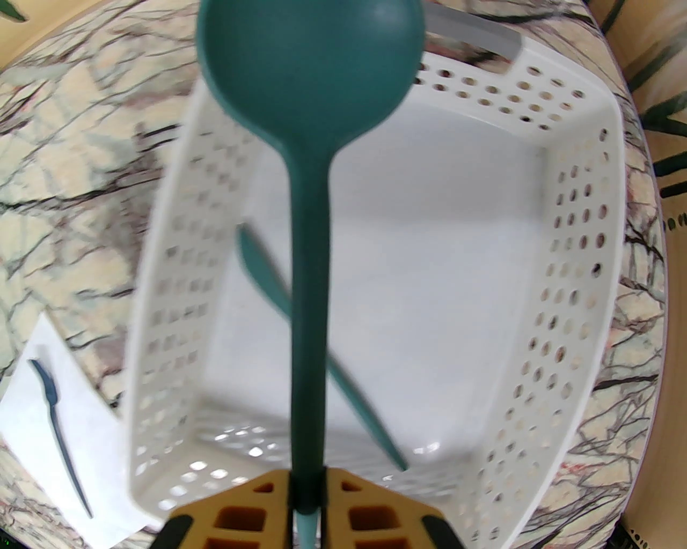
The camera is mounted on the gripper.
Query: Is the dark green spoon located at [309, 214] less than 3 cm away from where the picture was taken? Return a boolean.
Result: false
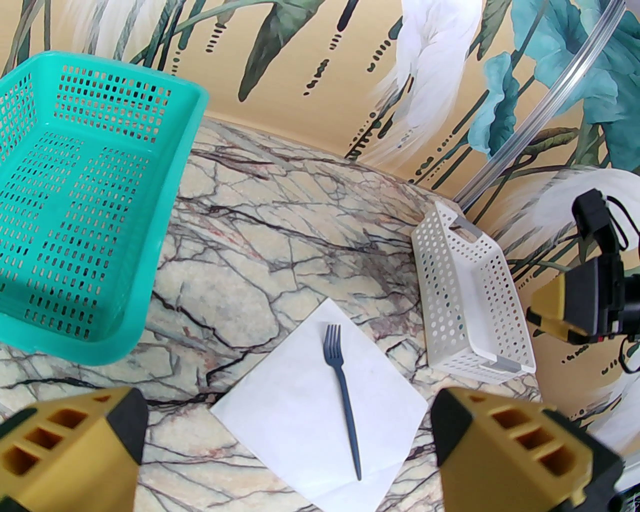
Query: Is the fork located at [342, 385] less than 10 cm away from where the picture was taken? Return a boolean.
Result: false
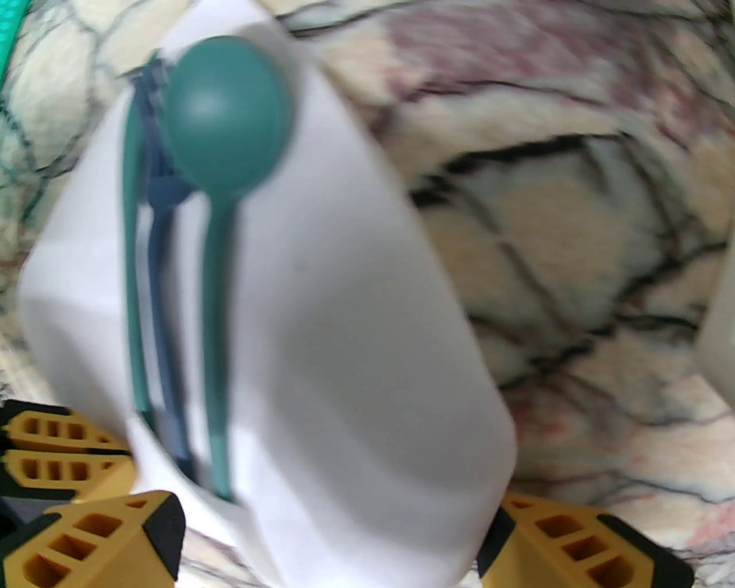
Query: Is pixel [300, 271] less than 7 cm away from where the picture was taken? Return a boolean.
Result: false
